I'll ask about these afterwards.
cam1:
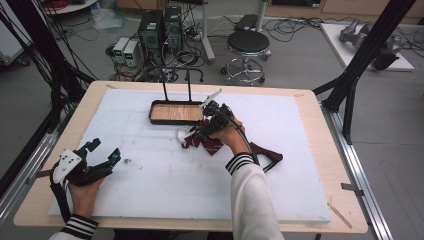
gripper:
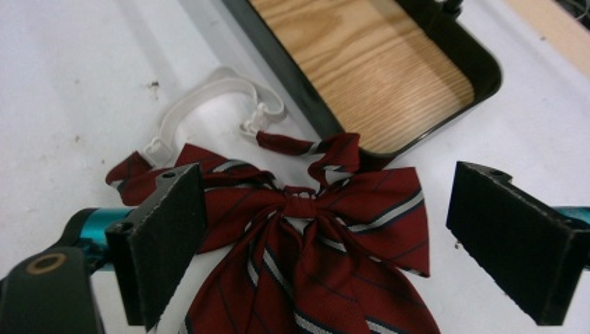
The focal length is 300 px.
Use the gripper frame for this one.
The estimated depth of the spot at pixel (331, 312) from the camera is 133 millimetres.
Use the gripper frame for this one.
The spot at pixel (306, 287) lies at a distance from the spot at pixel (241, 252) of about 33 millimetres.
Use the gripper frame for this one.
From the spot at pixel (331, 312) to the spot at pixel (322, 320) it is 6 millimetres.
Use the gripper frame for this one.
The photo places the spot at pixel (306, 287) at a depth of 134 millimetres.
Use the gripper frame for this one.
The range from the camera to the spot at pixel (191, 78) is 178 millimetres.
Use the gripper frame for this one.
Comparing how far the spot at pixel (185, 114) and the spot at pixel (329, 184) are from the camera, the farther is the spot at pixel (185, 114).
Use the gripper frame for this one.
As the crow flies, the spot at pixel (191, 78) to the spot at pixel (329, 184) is 103 millimetres.
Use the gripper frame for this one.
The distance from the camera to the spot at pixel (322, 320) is 131 millimetres.
